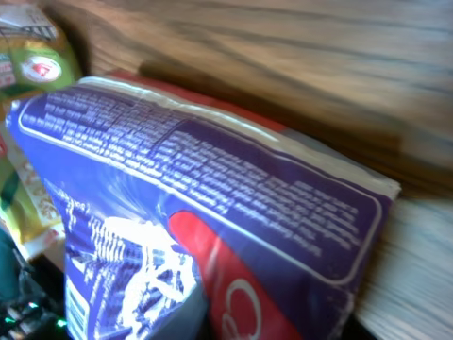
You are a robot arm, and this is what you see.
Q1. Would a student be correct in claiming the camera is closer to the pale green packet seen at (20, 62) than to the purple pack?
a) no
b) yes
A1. a

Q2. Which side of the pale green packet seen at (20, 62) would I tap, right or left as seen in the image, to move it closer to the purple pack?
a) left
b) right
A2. a

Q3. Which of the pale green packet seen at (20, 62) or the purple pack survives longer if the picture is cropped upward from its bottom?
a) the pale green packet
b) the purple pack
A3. a

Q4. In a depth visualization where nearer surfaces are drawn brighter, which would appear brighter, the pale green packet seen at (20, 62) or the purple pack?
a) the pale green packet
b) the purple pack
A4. b

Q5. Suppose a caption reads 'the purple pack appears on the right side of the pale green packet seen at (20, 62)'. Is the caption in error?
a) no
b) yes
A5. a

